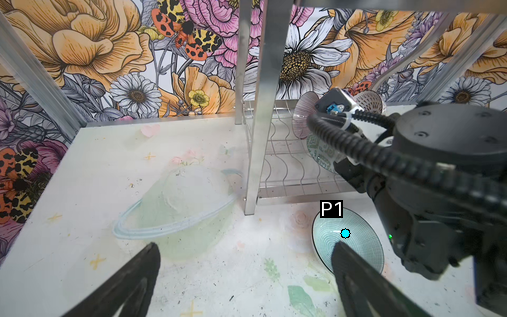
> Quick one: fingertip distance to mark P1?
Roughly 32.0 centimeters.
